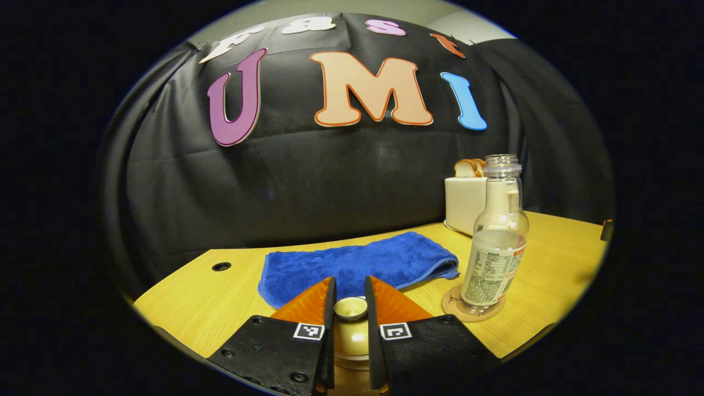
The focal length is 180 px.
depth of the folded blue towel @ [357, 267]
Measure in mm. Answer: 250 mm
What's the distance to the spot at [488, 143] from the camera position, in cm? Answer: 48.2 cm
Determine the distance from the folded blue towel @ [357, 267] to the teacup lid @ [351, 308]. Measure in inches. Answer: 5.8 in
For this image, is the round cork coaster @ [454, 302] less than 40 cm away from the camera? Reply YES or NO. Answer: YES
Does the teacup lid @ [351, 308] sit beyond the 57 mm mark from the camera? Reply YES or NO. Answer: YES
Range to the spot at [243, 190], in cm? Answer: 41.3 cm
